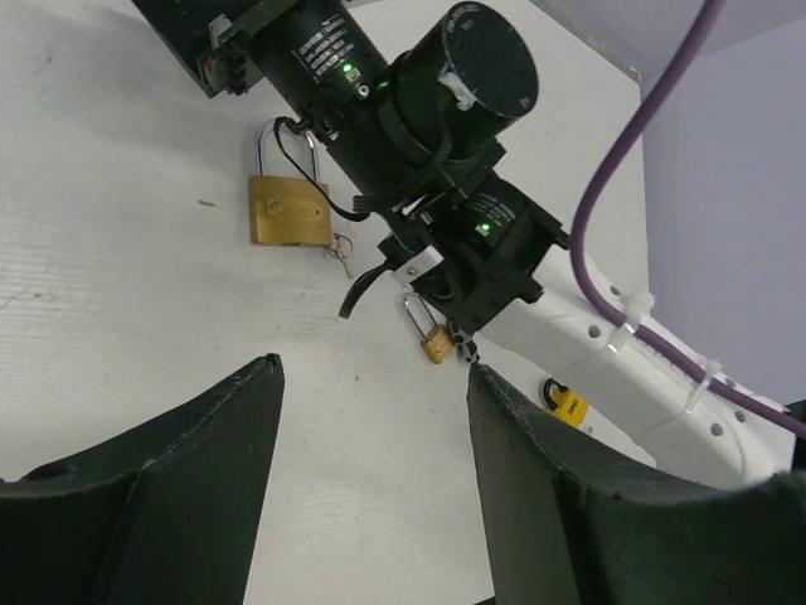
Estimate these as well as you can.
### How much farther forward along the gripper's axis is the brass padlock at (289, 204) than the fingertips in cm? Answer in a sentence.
In the gripper's forward direction, the gap from the tips to the brass padlock at (289, 204) measures 24.2 cm.

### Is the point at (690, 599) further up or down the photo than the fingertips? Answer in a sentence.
The point at (690, 599) is further down in the photo.

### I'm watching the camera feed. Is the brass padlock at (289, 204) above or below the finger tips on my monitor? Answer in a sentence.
The brass padlock at (289, 204) appears above the finger tips in the photo.

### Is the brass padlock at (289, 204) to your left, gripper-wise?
yes

